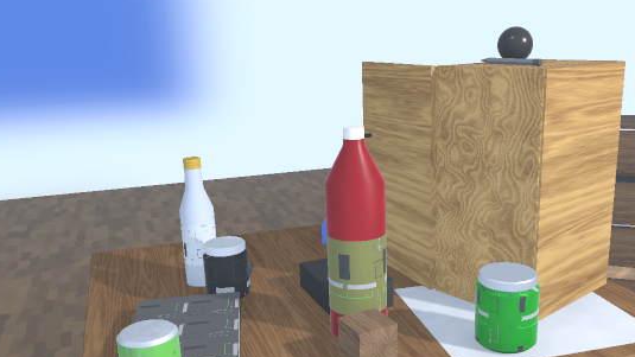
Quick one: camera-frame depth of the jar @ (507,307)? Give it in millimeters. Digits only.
854

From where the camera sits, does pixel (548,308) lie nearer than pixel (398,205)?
yep

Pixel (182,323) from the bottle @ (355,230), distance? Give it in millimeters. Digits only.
299

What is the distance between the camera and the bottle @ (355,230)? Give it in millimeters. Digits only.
902

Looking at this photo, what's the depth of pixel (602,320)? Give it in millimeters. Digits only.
956

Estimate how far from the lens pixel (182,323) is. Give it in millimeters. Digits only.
969

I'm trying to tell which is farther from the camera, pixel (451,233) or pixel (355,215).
pixel (451,233)

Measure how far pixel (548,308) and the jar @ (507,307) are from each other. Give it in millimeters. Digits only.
170

